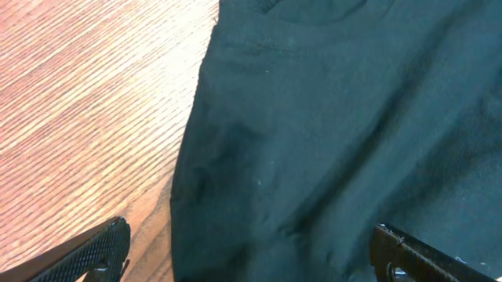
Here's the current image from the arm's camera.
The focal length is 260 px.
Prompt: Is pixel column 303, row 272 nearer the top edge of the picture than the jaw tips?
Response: No.

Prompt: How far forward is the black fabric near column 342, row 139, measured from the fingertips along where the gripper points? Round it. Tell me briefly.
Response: Roughly 0.11 metres ahead of the tips.

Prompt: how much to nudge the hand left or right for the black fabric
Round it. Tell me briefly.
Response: Should be 0.07 metres to the right.

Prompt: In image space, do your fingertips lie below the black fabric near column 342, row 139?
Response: Yes.

